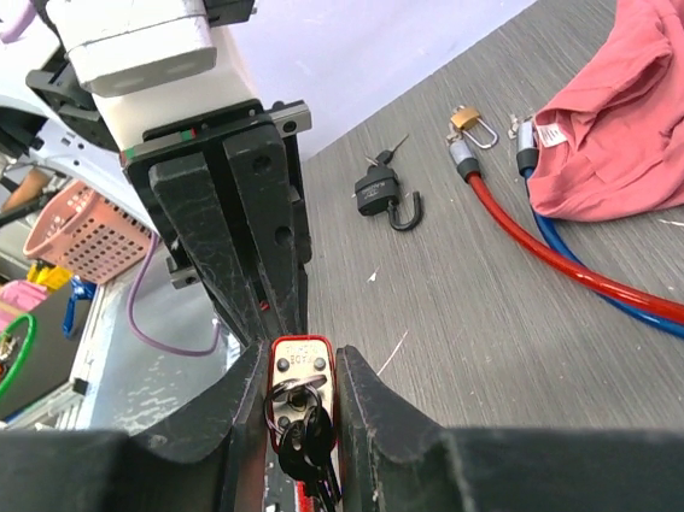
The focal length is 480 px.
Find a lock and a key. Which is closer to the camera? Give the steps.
Lock: pixel (378, 189), depth ≈ 60.5 cm
Key: pixel (385, 157), depth ≈ 66.7 cm
Depths: 60.5 < 66.7
Closer to the camera: lock
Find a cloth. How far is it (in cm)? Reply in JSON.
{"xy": [626, 119], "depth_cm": 44.5}
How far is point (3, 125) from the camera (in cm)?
45.3
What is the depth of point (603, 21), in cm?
54.3
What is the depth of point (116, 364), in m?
0.864
